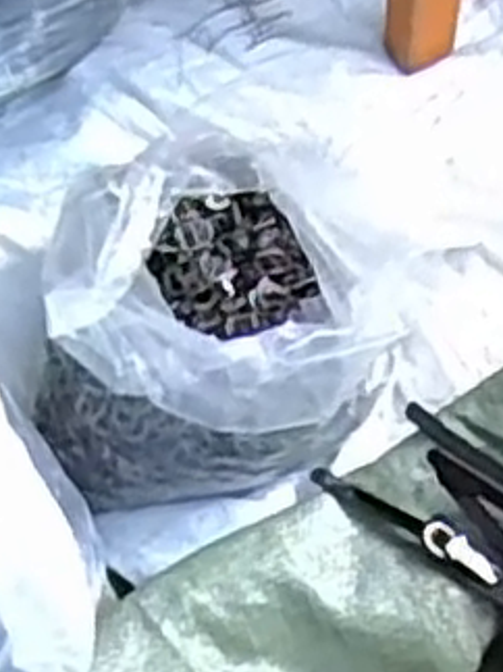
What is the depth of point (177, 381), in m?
0.653
